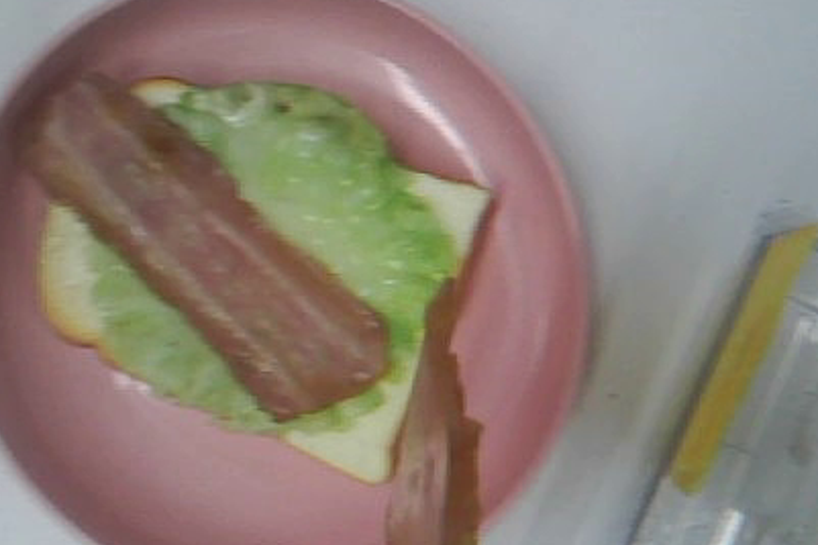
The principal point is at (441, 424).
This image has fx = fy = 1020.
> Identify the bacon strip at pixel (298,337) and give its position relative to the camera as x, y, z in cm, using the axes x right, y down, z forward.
-4.5, -2.7, 32.4
